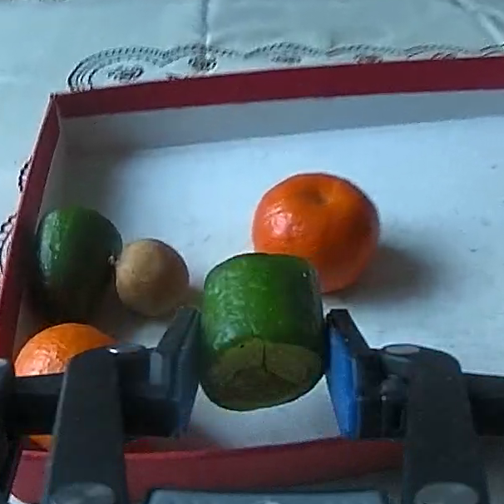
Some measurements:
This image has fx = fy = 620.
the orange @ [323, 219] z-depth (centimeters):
20.3
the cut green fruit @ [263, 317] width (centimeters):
2.6
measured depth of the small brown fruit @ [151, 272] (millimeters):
197
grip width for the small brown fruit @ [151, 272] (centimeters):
2.5
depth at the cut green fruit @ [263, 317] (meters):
0.128
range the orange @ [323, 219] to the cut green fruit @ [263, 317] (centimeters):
7.9
